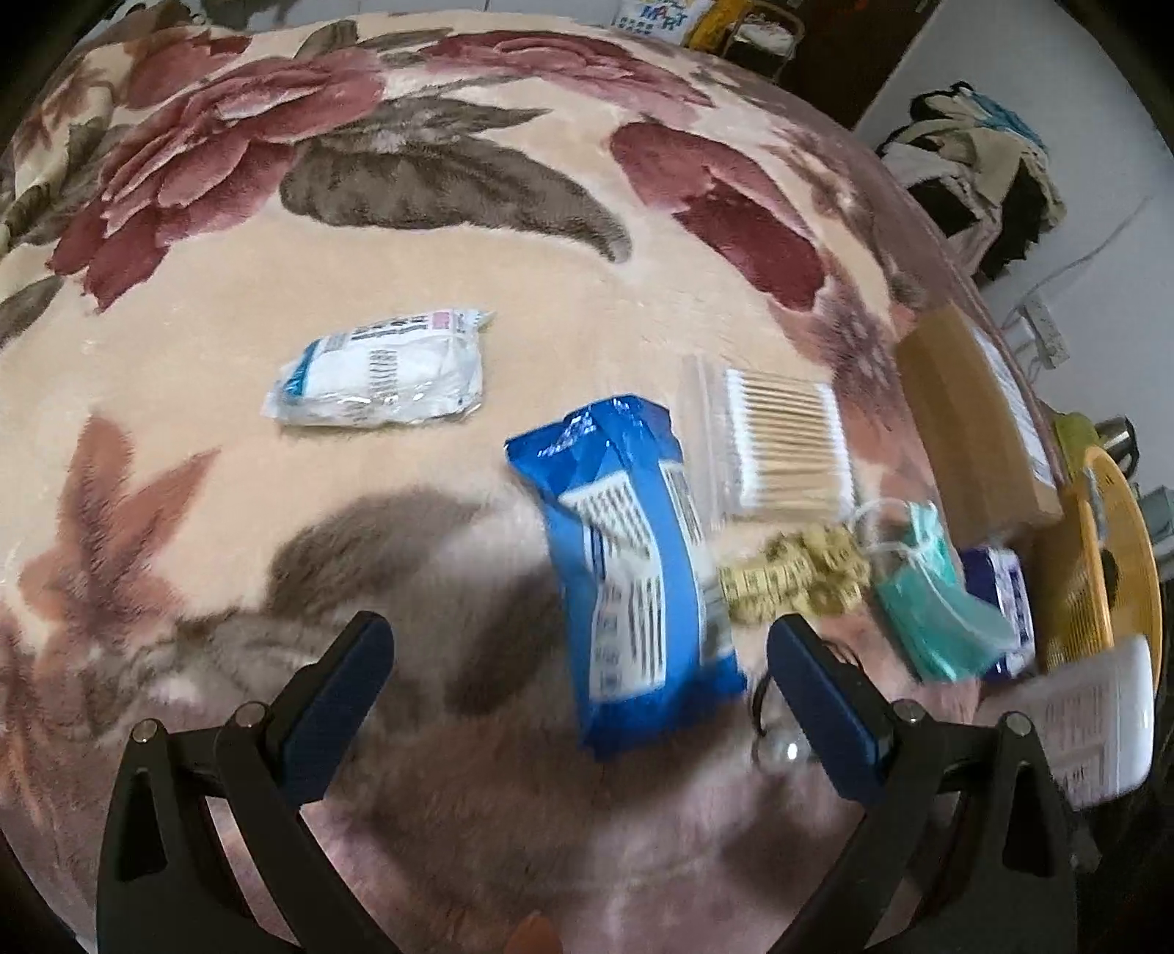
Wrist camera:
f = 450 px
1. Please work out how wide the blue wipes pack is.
5.2 centimetres
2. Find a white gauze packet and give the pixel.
(378, 378)
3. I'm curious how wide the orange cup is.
not in view
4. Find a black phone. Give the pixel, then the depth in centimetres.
no black phone in view
